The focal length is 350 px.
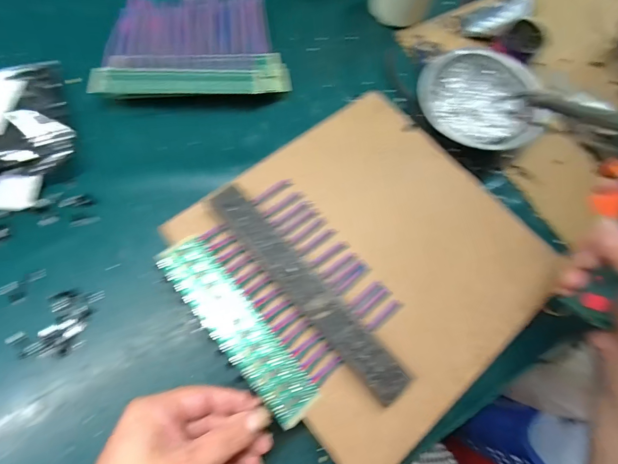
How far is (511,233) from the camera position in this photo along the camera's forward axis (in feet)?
1.037

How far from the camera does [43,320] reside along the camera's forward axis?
289 mm

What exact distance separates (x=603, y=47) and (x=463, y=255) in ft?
1.218

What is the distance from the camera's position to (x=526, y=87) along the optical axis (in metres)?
0.398

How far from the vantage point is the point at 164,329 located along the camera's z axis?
11.83 inches

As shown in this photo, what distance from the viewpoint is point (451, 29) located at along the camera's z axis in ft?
1.505

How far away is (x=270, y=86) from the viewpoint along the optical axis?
0.387 metres

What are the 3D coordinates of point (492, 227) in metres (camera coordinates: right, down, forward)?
(0.164, -0.004, 0.322)

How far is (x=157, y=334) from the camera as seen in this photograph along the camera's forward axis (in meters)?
0.299

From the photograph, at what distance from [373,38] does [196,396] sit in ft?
1.465

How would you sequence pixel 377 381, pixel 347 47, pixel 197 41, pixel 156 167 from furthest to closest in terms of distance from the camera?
pixel 347 47
pixel 197 41
pixel 156 167
pixel 377 381

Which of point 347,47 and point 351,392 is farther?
point 347,47

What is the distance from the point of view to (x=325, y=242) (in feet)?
1.006

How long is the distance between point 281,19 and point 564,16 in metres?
0.388

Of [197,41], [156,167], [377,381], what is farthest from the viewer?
[197,41]

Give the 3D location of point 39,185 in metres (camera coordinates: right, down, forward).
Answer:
(-0.249, -0.042, 0.324)

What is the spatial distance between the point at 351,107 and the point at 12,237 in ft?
1.108

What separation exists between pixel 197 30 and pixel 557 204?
1.396 feet

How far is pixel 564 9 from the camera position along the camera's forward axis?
49.6cm

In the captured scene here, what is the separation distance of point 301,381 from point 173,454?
97 mm

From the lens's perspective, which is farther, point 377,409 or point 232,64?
point 232,64

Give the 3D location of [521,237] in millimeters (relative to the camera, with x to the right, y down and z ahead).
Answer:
(184, 5, 312)

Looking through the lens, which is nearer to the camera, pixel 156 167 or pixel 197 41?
pixel 156 167
